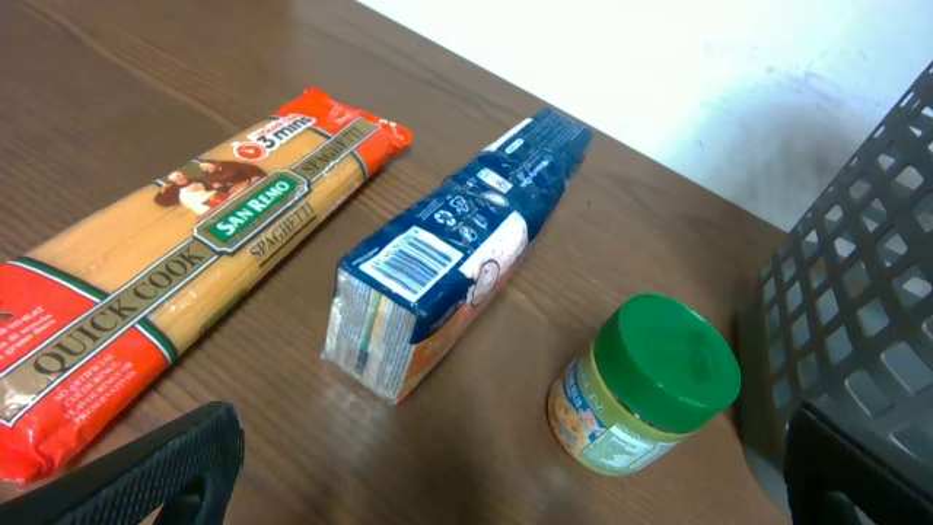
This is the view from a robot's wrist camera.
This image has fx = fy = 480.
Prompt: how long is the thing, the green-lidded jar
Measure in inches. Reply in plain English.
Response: Maybe 4.0 in.

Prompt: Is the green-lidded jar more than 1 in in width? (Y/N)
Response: Y

